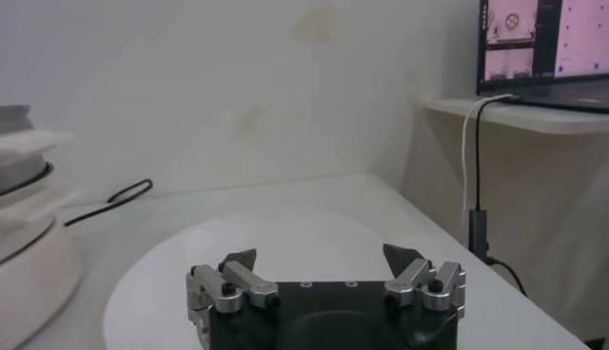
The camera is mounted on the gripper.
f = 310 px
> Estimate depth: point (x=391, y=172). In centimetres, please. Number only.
76.3
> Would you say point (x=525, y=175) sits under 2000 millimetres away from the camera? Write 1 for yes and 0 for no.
1
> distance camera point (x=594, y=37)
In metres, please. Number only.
0.639
